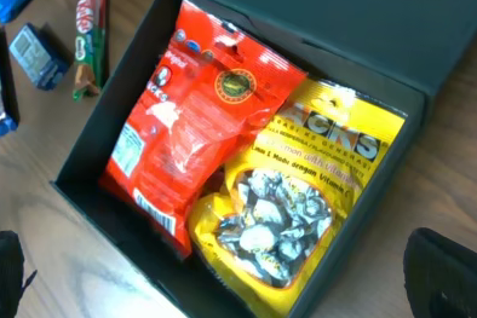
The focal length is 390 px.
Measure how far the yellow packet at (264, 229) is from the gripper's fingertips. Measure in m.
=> approximately 0.172 m
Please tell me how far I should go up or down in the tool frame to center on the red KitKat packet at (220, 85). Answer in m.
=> down by 0.023 m
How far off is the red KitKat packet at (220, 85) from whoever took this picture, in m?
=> approximately 0.277 m
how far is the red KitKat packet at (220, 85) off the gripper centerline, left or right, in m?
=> right by 0.008 m
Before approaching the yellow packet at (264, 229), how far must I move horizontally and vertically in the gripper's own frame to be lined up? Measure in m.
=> right by 0.036 m; down by 0.102 m
